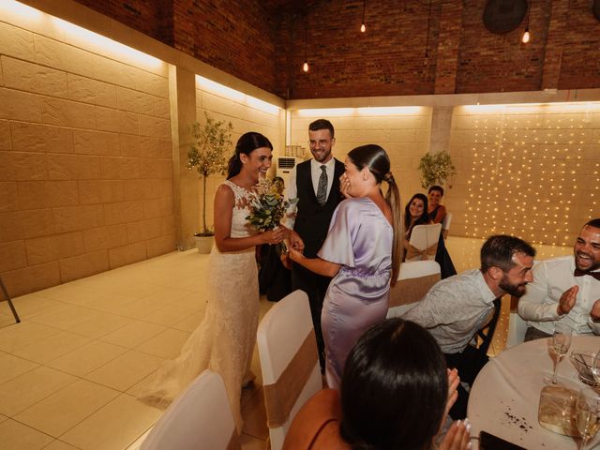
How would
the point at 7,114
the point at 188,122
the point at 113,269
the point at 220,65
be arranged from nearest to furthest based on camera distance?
the point at 7,114, the point at 113,269, the point at 188,122, the point at 220,65

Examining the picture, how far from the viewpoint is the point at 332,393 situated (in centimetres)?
85

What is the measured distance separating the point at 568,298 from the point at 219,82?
6.45m

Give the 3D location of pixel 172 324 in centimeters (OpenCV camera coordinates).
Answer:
(-125, 98, 328)

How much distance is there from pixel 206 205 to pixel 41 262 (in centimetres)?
304

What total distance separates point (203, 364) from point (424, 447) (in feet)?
6.04

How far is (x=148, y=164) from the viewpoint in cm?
531

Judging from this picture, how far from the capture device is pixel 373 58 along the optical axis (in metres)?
8.38

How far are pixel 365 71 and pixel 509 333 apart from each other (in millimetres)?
7817

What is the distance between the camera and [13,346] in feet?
9.23

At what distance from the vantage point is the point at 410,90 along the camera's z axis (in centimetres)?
823

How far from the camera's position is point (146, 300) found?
3854 mm

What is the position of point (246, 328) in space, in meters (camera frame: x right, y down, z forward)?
(-0.35, 0.66, 2.14)

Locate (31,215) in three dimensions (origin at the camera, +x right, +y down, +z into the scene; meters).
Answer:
(-3.08, -0.11, 3.83)

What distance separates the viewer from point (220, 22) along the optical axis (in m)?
6.80

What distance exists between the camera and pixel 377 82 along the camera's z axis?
8453 millimetres

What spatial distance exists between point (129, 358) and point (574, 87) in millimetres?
9425

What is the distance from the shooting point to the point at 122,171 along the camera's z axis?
4.88m

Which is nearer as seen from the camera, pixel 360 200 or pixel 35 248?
pixel 360 200

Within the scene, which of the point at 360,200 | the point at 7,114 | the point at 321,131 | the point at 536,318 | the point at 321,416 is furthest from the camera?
the point at 7,114

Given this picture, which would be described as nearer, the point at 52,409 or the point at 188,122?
the point at 52,409

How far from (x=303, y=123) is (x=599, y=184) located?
701 centimetres

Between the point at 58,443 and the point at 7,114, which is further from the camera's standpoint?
the point at 7,114
